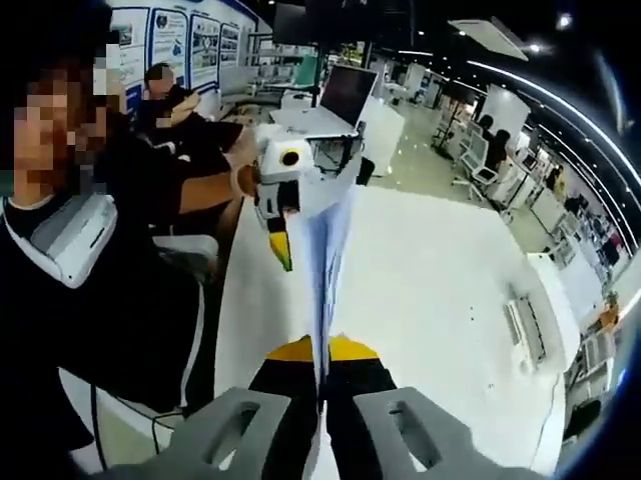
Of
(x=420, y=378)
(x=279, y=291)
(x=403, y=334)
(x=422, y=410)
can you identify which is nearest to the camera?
(x=422, y=410)

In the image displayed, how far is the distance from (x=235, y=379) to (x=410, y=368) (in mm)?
343

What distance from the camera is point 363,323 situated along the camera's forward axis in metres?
0.461

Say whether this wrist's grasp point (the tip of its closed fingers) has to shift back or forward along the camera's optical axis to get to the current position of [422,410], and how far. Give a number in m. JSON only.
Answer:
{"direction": "back", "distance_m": 0.084}

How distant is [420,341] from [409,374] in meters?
0.104

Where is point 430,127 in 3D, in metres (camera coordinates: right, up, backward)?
(2.507, 2.664, -3.855)

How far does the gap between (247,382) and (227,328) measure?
0.430 ft

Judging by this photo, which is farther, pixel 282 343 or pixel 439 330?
pixel 439 330

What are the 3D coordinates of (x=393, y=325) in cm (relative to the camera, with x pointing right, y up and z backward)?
(17.5, -20.2, -46.6)

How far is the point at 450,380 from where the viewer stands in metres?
0.324

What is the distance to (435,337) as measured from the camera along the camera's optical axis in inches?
17.16

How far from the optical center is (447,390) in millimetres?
302

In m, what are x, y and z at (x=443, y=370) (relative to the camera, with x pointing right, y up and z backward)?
(0.272, -0.286, -0.349)

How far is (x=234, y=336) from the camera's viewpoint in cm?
37.1

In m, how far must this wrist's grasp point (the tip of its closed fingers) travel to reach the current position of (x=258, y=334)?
0.325

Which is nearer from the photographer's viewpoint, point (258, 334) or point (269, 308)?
point (258, 334)

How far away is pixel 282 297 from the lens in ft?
1.632

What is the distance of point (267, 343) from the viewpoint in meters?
0.375

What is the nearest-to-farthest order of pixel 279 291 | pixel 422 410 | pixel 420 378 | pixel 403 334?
pixel 422 410 < pixel 420 378 < pixel 403 334 < pixel 279 291

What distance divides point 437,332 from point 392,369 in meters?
0.184

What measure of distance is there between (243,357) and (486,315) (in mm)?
719

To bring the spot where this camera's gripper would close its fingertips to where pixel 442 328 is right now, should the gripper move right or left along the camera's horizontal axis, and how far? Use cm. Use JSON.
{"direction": "right", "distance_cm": 31.2}

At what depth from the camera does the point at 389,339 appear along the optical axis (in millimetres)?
425

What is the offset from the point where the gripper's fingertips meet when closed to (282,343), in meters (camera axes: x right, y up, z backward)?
(-0.088, -0.146, -0.255)

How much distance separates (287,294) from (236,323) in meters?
0.153

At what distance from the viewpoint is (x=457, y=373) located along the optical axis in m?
0.337

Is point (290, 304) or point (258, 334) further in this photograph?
point (290, 304)
